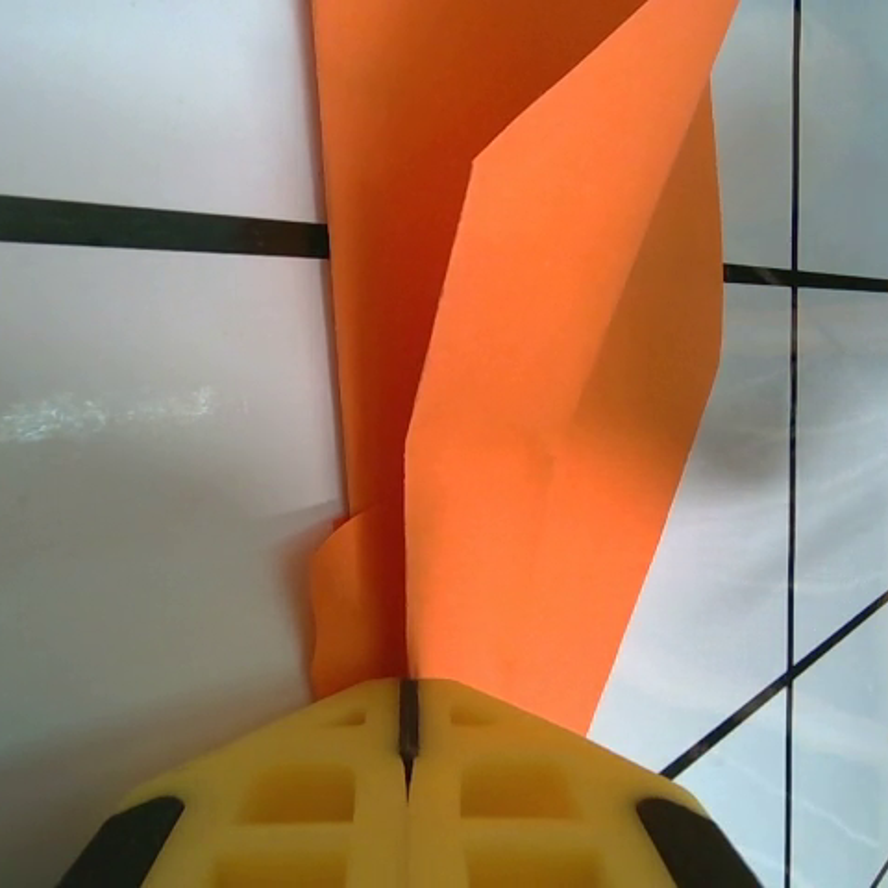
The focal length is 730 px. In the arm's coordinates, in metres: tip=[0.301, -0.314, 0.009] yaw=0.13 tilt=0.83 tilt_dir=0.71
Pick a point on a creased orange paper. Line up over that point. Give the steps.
Creased orange paper: at (568, 356)
Where the gripper would land: (388, 705)
Gap right in the image ≈ 0.032 m
Gap up in the image ≈ 0.047 m
Image right, in the arm's axes = (cos(yaw), sin(yaw)) = (cos(0.13), sin(0.13)) = (0.992, 0.130)
Image up, in the arm's axes = (-sin(yaw), cos(yaw)) = (-0.130, 0.992)
Move = gap right · image right + gap up · image up = 0.032 · (0.992, 0.130) + 0.047 · (-0.130, 0.992) = (0.026, 0.051) m
Target = tip + move = (0.301, -0.314) + (0.026, 0.051) = (0.327, -0.263) m
Distance to move = √(0.026² + 0.051²) = 0.057 m
Lined up before the move (within 0.02 m)? 0.057 ≥ 0.02, so no
